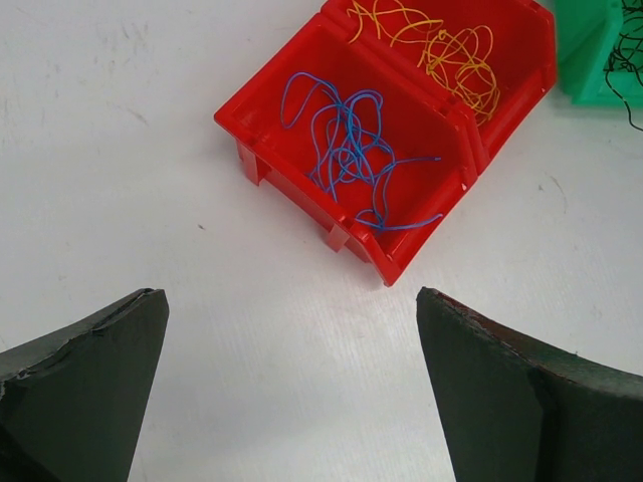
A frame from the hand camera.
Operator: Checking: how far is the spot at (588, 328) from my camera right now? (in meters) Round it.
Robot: Estimated at 0.38 metres.
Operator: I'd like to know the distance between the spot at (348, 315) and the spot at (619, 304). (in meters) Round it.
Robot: Estimated: 0.24 metres.
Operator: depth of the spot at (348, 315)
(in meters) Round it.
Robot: The depth is 0.36 metres.
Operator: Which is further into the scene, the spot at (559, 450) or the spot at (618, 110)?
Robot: The farther one is the spot at (618, 110).
